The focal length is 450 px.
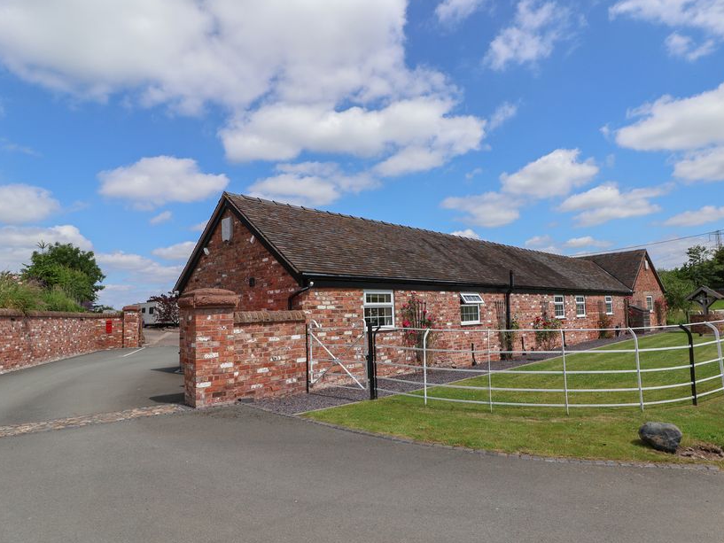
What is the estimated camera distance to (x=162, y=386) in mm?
12628

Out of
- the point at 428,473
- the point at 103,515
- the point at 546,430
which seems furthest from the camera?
the point at 546,430

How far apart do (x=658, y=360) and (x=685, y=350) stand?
3.84m

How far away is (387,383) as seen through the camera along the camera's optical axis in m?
12.6

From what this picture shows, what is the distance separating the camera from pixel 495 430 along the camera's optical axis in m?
7.08

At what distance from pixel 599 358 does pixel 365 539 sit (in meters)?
15.4

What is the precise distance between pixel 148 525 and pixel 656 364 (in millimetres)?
15193

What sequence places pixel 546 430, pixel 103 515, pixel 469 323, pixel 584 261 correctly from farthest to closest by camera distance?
pixel 584 261
pixel 469 323
pixel 546 430
pixel 103 515

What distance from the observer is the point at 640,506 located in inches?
166

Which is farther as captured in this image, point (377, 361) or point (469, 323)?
point (469, 323)

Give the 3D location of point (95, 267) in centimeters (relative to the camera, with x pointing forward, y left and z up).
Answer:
(6687, 3813, 37)

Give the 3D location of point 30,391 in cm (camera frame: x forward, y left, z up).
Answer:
(1195, 850, -310)

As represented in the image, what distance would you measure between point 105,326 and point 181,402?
1902 centimetres

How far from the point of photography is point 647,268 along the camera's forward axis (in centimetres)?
3260

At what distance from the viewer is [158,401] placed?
10.4m

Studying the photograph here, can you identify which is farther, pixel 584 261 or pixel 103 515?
pixel 584 261

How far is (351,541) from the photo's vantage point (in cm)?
375

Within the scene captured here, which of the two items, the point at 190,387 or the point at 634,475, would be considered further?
the point at 190,387

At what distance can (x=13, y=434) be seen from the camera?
7.64 metres

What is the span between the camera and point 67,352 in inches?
857

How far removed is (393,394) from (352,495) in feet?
20.2

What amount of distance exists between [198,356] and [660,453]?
27.1 ft

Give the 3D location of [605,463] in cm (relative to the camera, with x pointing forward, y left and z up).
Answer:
(546, -309, -244)
